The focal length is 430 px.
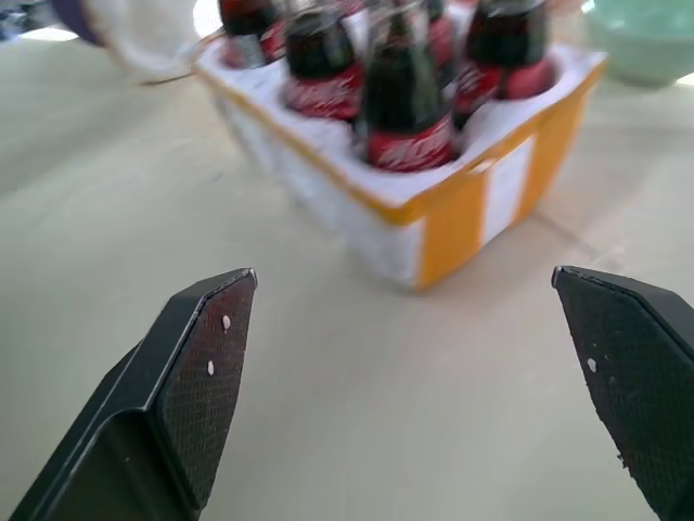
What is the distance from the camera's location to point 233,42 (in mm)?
307

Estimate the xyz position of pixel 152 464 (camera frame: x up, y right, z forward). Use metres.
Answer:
(-0.029, -0.027, 0.061)

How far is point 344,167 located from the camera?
232 mm

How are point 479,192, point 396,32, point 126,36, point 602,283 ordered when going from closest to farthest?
point 602,283
point 396,32
point 479,192
point 126,36

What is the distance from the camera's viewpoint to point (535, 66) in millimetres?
233

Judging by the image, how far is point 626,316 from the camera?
74mm

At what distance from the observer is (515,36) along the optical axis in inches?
8.86

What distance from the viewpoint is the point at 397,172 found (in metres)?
0.23

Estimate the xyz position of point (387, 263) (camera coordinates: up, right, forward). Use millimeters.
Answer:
(-2, 28, 262)

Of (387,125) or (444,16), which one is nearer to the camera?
(387,125)

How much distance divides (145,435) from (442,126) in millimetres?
203

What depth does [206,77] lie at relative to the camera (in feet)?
1.08

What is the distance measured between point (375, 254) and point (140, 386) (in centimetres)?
21.3

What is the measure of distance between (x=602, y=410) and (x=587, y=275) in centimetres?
2.7

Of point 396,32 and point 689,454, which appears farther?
point 396,32

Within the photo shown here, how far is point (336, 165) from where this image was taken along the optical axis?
23.4 centimetres

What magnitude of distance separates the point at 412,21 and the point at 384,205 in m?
0.08

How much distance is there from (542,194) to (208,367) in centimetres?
29.3

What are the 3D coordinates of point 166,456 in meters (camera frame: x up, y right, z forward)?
(-0.028, -0.025, 0.060)

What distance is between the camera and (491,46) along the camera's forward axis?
232 millimetres

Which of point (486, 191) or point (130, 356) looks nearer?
point (130, 356)

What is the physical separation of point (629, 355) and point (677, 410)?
12 mm

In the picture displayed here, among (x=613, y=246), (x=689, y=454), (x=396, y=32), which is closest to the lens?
(x=689, y=454)
